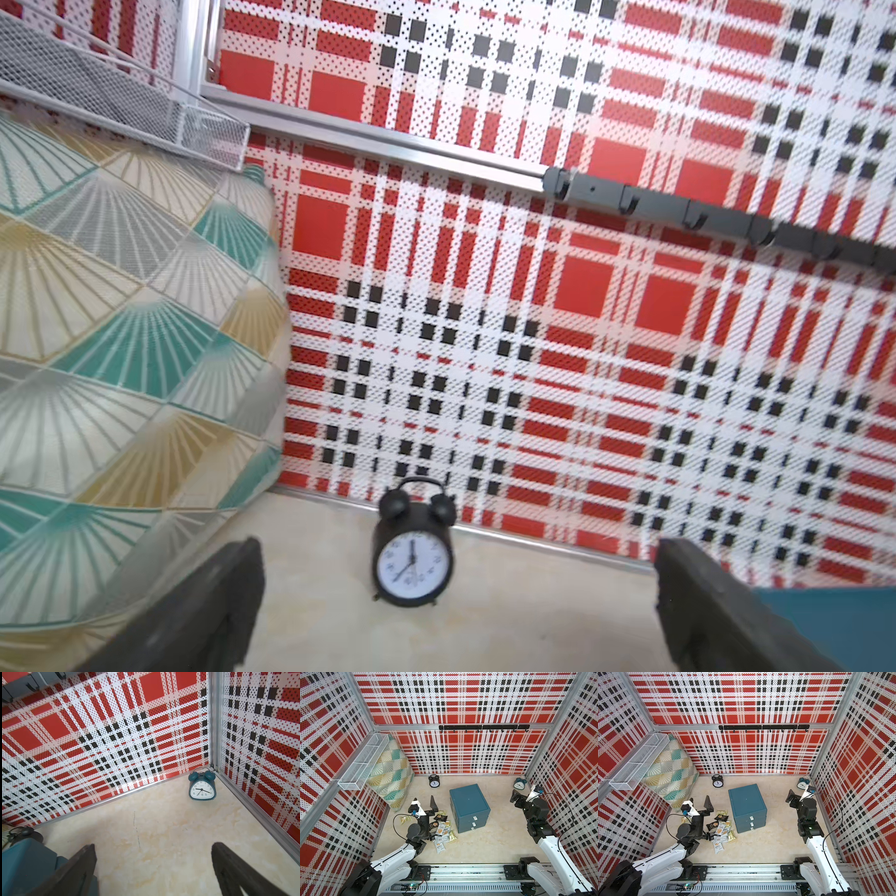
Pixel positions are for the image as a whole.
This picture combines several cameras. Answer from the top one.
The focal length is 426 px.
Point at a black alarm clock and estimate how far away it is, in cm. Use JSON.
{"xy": [413, 560], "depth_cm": 44.0}
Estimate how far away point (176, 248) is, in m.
0.335
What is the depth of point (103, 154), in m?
0.300
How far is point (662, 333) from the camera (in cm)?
59.1
